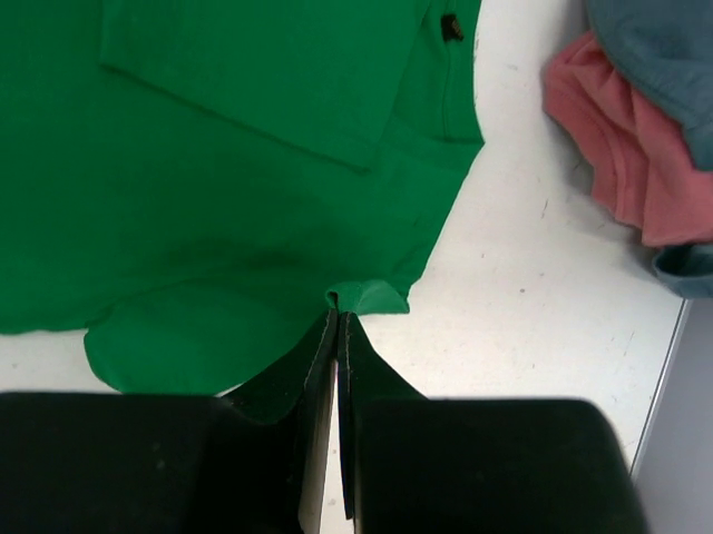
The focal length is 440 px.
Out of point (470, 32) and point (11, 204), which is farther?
point (470, 32)

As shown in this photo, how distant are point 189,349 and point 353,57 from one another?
217mm

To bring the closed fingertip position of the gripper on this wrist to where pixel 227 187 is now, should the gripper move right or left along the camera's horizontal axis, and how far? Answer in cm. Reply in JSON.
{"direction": "left", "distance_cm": 7.4}

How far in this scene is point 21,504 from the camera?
0.03 meters

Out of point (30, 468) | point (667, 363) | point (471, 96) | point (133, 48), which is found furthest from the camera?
point (667, 363)

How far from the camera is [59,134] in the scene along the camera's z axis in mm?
239

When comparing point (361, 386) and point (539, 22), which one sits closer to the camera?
point (361, 386)

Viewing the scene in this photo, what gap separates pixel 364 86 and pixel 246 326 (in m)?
0.18

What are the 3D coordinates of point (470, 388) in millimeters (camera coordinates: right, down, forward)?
(97, 99, 373)

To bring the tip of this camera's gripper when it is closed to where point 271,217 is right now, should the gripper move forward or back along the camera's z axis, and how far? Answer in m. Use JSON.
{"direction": "forward", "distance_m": 0.134}

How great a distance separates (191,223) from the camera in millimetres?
270

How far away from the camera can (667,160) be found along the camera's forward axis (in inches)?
10.66

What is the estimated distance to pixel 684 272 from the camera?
34.1cm

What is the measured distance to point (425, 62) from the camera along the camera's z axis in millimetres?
288

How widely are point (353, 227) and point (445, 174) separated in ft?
0.24

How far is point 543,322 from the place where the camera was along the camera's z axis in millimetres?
380

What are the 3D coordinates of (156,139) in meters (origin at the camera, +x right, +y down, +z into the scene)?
(-0.117, -0.079, 0.254)

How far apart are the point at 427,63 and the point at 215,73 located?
0.447 feet

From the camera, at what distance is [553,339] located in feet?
1.27

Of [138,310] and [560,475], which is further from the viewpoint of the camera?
[138,310]

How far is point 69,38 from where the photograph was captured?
0.23 m

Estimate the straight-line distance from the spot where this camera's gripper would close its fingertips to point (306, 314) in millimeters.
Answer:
164

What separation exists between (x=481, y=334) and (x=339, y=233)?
154 millimetres

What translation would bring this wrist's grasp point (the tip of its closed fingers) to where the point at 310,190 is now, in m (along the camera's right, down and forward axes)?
(-0.024, -0.071, 0.136)

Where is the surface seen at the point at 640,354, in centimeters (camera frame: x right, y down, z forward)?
(28.0, 8.0, 42.7)

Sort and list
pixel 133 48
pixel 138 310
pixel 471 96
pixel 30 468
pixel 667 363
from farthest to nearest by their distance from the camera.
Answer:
pixel 667 363 > pixel 471 96 > pixel 138 310 > pixel 133 48 > pixel 30 468

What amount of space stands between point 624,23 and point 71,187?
0.35 m
